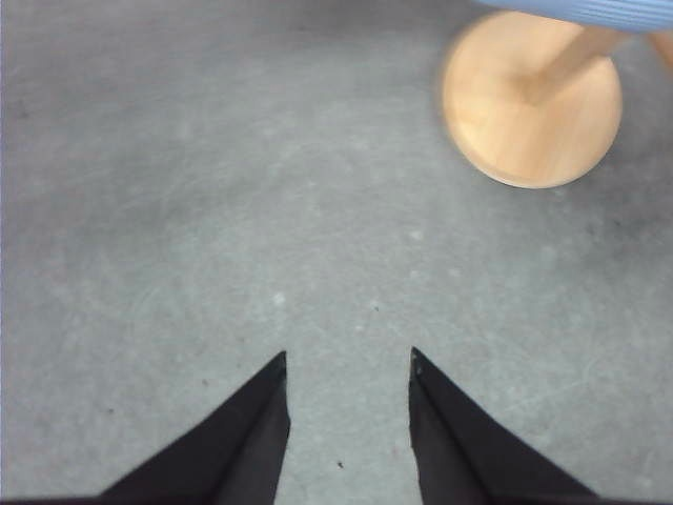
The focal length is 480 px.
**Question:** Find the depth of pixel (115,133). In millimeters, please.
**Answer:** 394

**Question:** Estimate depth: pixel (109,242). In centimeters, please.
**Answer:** 38

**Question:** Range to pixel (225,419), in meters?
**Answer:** 0.09

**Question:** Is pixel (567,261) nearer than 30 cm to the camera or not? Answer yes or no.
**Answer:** no

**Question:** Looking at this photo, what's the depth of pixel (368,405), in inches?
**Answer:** 15

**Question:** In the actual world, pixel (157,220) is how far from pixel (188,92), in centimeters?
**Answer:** 11

